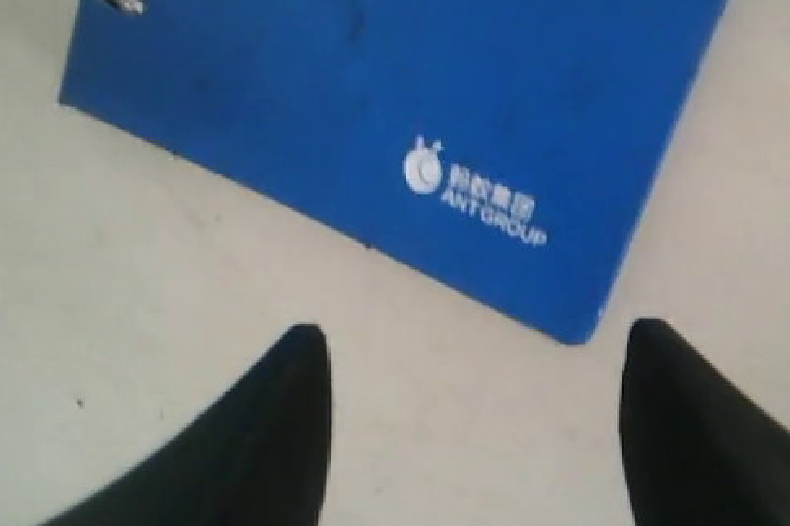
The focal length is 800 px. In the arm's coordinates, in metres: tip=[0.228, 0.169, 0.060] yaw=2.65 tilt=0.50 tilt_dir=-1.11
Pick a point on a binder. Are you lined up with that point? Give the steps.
Binder: at (427, 5)
Going straight down, the gripper lands at: (580, 294)
Offset right in the image ≈ -0.036 m
Offset up in the image ≈ 0.063 m
Image right, in the arm's axes = (cos(yaw), sin(yaw)) = (cos(2.65), sin(2.65)) = (-0.882, 0.472)
Image up, in the arm's axes = (-sin(yaw), cos(yaw)) = (-0.472, -0.882)
Move = offset right * image right + offset up * image up = -0.036 * (-0.882, 0.472) + 0.063 * (-0.472, -0.882) = (0.002, -0.073) m
Goal = tip + move = (0.228, 0.169) + (0.002, -0.073) = (0.230, 0.096) m
Length of the move = sqrt(0.002^2 + (-0.073)^2) = 0.073 m
Lined up (within 0.02 m)? 0.073 >= 0.02, so no
